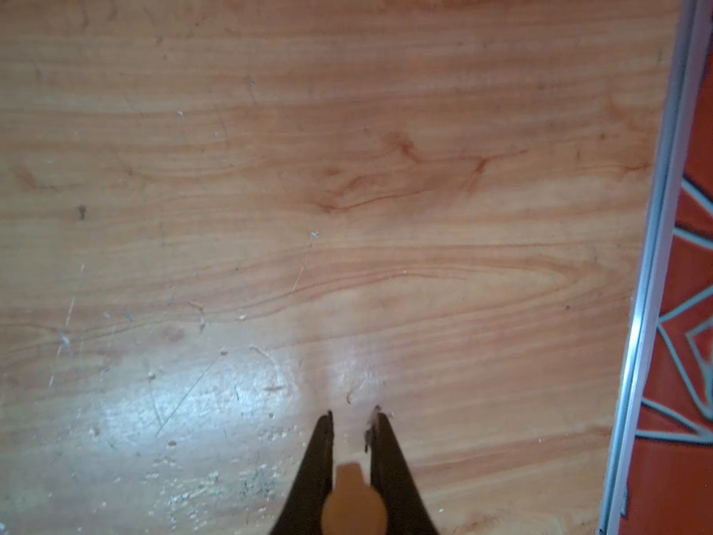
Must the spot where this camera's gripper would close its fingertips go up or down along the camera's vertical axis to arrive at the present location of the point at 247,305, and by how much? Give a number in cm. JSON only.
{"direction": "up", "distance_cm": 3.0}

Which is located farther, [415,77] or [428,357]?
[428,357]

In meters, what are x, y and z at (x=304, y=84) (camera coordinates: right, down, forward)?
(-0.022, -0.074, 0.127)

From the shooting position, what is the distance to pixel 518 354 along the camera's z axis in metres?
0.184

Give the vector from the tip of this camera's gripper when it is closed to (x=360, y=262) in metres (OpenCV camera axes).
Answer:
(0.004, -0.050, 0.056)

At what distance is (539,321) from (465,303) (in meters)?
0.050

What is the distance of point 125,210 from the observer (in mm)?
129

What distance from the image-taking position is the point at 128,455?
0.527ft

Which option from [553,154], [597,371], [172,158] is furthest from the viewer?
[597,371]

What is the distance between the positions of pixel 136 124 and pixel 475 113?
0.492 ft

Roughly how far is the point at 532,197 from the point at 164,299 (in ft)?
0.626

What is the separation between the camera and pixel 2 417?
0.475 feet

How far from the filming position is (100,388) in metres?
0.148

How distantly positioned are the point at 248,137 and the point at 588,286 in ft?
0.658

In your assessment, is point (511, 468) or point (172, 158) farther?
point (511, 468)

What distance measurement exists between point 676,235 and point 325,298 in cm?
27.3

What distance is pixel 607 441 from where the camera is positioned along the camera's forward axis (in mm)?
217

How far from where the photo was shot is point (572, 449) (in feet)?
0.699

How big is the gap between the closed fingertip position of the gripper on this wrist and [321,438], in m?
0.017

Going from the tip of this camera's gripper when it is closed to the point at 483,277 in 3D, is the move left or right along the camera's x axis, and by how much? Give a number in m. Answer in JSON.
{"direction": "right", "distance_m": 0.072}

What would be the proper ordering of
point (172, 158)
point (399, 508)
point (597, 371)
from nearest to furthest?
point (399, 508), point (172, 158), point (597, 371)

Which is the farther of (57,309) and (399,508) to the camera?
(57,309)

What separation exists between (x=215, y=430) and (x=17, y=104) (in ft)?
0.530

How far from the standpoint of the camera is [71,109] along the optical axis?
116mm

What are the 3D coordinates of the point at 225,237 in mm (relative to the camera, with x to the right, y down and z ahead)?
(-61, -13, 138)

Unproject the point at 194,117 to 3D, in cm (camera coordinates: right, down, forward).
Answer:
(-6.8, -6.0, 12.4)

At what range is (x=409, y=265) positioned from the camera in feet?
0.514
